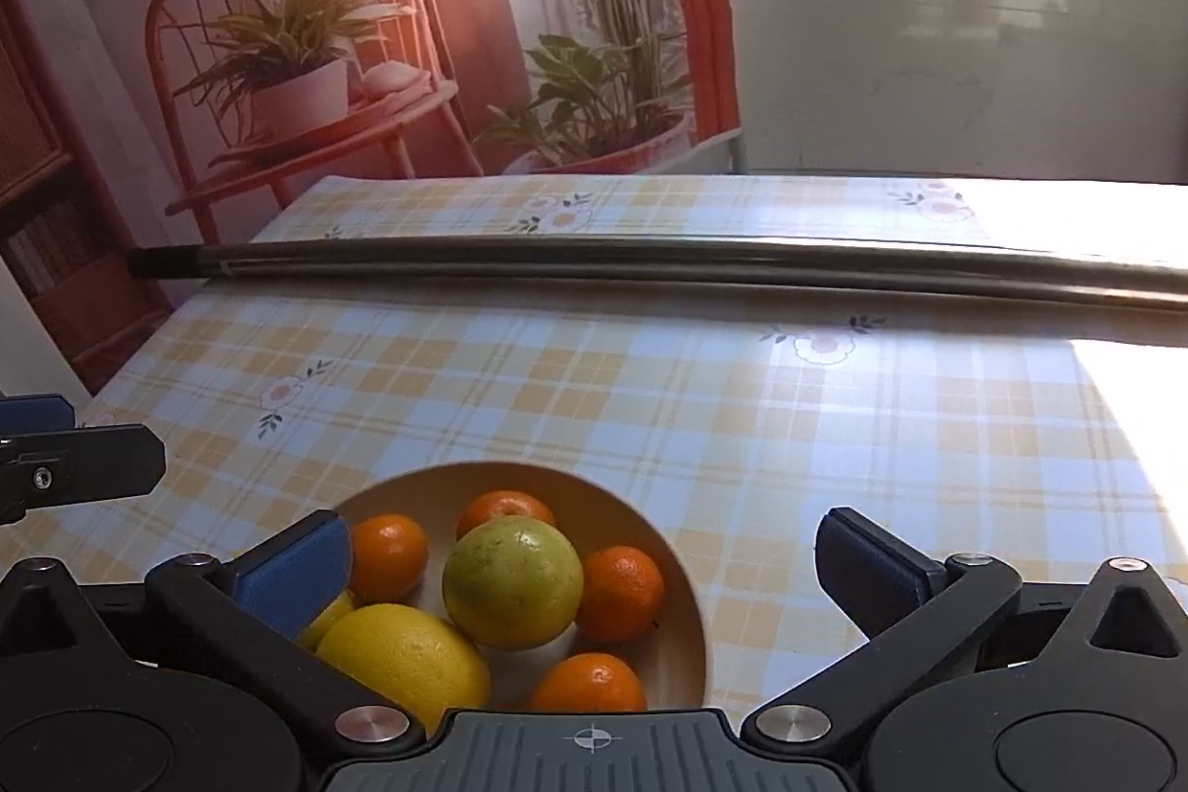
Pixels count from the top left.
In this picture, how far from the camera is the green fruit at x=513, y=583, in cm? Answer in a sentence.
The range from the camera to the green fruit at x=513, y=583 is 22.2 cm.
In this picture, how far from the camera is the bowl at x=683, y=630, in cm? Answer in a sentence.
The range from the camera to the bowl at x=683, y=630 is 23.7 cm.
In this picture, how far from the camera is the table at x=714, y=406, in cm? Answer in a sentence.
The range from the camera to the table at x=714, y=406 is 34.5 cm.
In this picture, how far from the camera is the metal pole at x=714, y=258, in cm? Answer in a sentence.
The range from the camera to the metal pole at x=714, y=258 is 40.3 cm.
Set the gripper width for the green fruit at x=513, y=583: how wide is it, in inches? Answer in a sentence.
The real-world width of the green fruit at x=513, y=583 is close to 1.9 in.
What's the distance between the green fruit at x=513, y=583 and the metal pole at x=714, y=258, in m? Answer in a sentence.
A straight line from the green fruit at x=513, y=583 to the metal pole at x=714, y=258 would be 0.241 m long.
